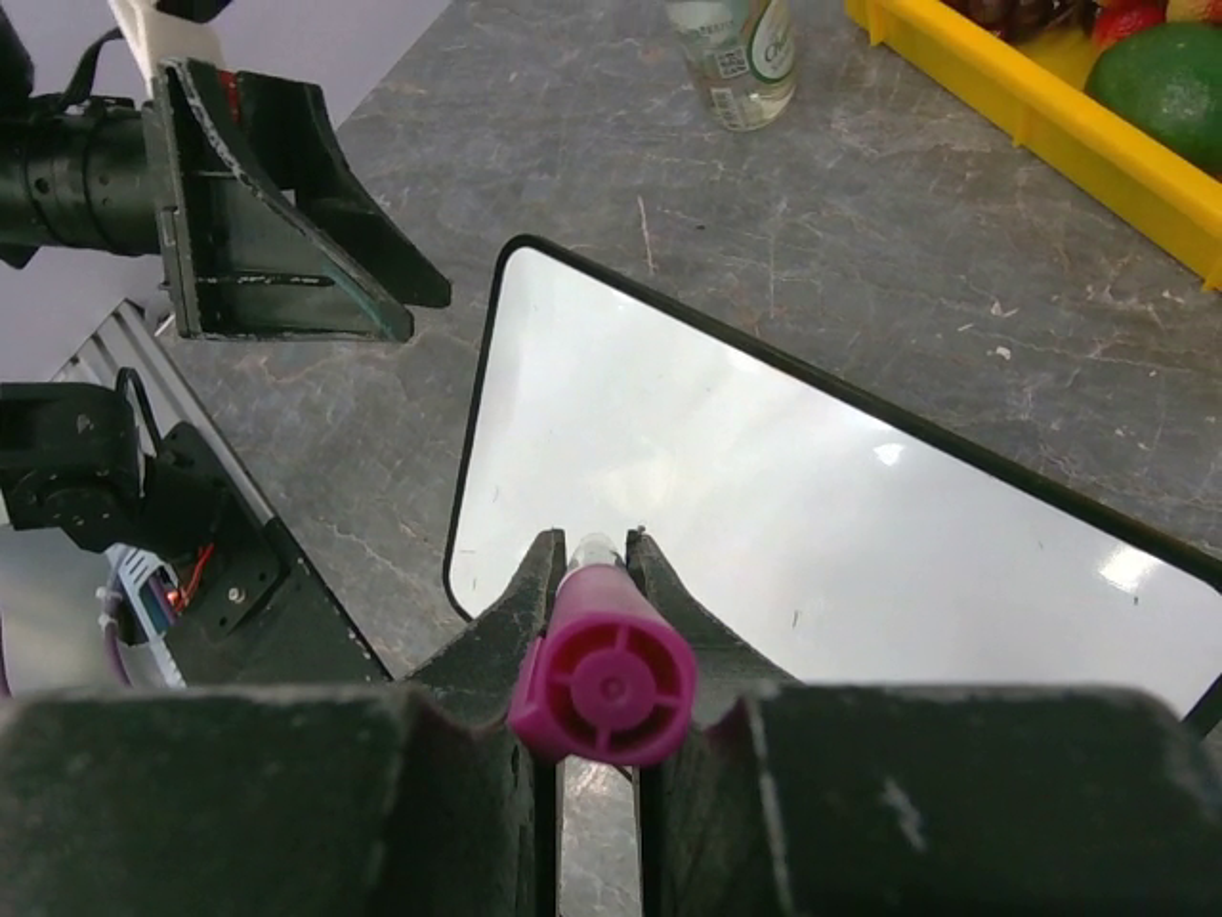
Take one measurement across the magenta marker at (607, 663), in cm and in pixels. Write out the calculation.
Real span ~ 1.5 cm
Edges: (546, 634), (691, 702)
Span in the image = sqrt((691 - 546)**2 + (702 - 634)**2) = 160 px
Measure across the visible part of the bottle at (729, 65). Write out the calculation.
Real span ~ 6.5 cm
Edges: (688, 65), (793, 65)
Span in the image = 793 - 688 = 105 px
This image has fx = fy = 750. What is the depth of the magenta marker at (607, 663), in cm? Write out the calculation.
Distance from the camera = focal length * real span / span in the image = 750 * 1.5 / 160 = 7.0 cm
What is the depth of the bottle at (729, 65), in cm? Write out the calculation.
Distance from the camera = focal length * real span / span in the image = 750 * 6.5 / 105 = 46.4 cm
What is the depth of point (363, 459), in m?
0.516
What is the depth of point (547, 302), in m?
0.322
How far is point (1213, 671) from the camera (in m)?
0.185
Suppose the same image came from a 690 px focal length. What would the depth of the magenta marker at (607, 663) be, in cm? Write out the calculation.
Distance from the camera = focal length * real span / span in the image = 690 * 1.5 / 160 = 6.5 cm
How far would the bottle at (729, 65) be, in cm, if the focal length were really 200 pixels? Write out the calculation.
Distance from the camera = focal length * real span / span in the image = 200 * 6.5 / 105 = 12.4 cm
